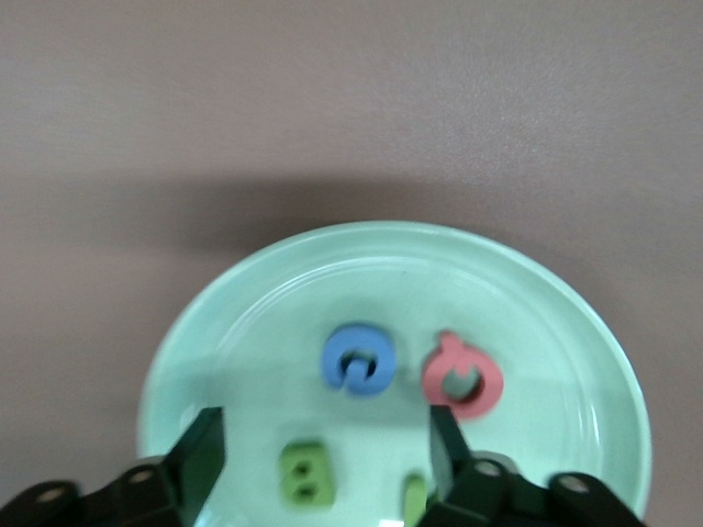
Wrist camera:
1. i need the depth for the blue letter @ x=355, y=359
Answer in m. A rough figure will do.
Around 0.18 metres.
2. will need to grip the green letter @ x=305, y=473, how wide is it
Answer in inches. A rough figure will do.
Around 1 inch.
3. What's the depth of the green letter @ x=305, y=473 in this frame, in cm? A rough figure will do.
Around 19 centimetres.
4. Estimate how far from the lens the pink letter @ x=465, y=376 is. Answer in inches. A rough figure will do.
Around 7 inches.
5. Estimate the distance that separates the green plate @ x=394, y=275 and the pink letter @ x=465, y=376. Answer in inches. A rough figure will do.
Around 2 inches.
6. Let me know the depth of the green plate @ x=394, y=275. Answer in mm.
Around 170 millimetres.
